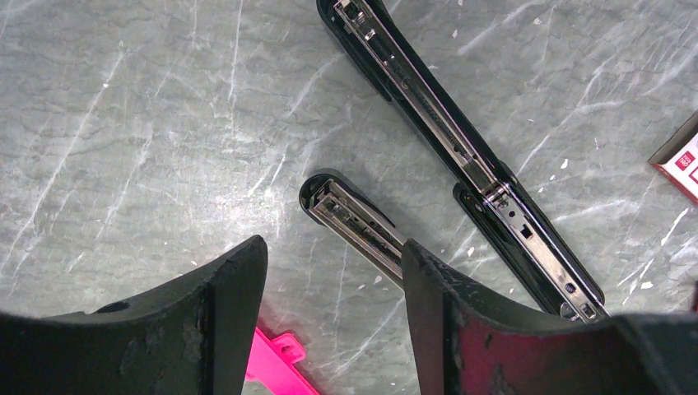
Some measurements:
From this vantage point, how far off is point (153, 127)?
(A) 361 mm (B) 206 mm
B
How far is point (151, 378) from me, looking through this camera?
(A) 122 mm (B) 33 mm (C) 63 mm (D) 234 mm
C
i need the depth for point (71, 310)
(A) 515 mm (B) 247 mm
B
